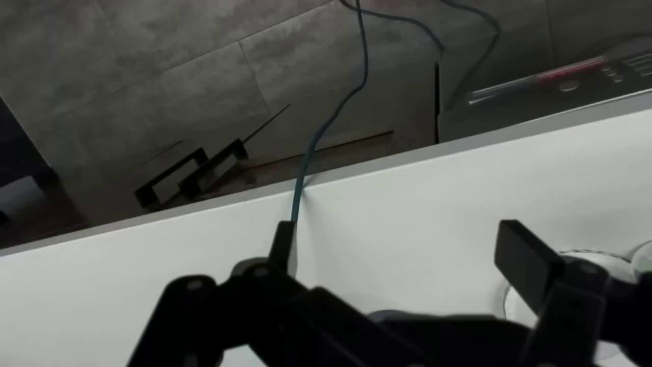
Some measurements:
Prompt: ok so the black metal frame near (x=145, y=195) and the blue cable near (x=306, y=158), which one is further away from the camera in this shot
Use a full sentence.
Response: Given the black metal frame near (x=145, y=195) and the blue cable near (x=306, y=158), the farther one from the lens is the black metal frame.

